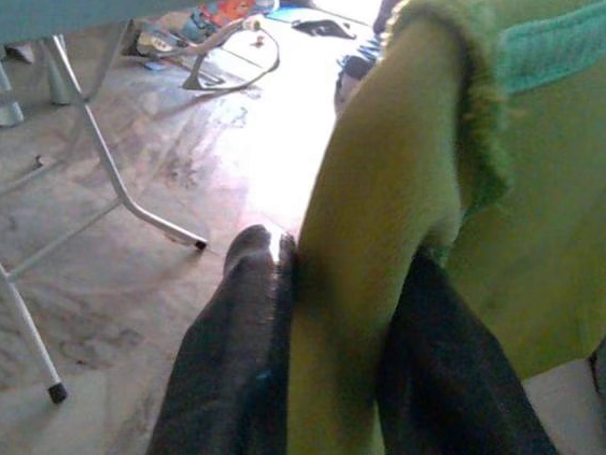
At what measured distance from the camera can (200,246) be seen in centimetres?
114.8

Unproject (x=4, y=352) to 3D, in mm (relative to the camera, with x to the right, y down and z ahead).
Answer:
(-575, 241, 840)

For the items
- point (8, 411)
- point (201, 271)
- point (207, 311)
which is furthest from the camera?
point (201, 271)

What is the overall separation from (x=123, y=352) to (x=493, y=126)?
3.113 feet

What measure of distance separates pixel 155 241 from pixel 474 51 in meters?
1.139

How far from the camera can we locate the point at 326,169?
0.252 ft

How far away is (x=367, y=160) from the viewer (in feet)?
0.226

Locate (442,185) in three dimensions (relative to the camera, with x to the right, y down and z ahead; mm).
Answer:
(22, -7, 69)

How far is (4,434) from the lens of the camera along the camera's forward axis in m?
0.758

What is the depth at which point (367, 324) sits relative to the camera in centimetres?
6.8

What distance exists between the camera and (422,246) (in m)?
0.072

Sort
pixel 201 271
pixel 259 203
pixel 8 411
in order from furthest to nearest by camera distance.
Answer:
1. pixel 259 203
2. pixel 201 271
3. pixel 8 411

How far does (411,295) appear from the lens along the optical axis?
0.066 m

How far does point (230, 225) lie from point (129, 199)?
0.996 ft

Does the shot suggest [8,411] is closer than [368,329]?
No

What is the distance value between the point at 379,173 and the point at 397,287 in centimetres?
1.8

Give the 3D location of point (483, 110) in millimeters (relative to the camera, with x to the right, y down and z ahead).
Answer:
(30, -19, 73)

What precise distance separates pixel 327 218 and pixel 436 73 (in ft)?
0.094

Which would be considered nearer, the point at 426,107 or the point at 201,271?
the point at 426,107

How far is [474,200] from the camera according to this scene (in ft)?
0.280

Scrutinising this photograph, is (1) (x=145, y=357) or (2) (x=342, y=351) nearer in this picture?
(2) (x=342, y=351)

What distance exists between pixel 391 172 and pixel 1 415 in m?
0.957

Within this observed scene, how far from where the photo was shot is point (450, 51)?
7.0 centimetres
